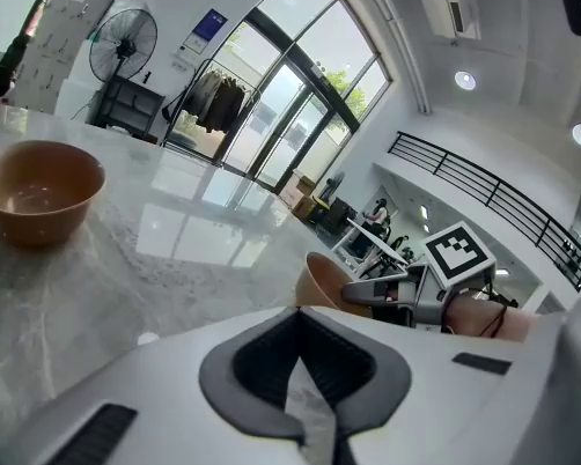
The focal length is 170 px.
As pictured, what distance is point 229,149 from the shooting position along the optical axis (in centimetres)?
302.5

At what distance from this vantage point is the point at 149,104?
5.362ft

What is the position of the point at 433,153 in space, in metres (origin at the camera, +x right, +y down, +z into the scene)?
(3.873, -2.116, 3.635)

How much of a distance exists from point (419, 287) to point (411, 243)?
7.36 m

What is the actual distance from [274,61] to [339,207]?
3.54m

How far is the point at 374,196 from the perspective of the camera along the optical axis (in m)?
5.85

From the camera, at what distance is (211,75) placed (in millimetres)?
1850

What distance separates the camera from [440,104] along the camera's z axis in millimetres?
3498

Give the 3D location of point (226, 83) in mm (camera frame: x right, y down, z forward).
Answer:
(-943, -2119, 1944)

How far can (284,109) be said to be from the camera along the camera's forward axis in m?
3.01

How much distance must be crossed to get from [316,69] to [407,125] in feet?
11.68

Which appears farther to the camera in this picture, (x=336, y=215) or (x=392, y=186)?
(x=392, y=186)

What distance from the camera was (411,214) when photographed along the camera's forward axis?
6.11m

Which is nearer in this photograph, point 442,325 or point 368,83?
point 442,325

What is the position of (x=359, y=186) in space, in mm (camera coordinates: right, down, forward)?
(2152, -1423, 5110)

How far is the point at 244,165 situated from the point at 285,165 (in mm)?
973

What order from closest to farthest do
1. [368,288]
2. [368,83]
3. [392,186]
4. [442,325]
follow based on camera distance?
[442,325]
[368,288]
[368,83]
[392,186]

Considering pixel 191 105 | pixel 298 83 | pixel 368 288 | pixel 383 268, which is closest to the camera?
pixel 368 288

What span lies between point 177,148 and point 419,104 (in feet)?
21.19

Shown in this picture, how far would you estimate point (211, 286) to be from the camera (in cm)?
20.5

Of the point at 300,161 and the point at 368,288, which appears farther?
the point at 300,161

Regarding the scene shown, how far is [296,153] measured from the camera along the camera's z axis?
12.512 feet

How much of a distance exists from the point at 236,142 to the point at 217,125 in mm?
879
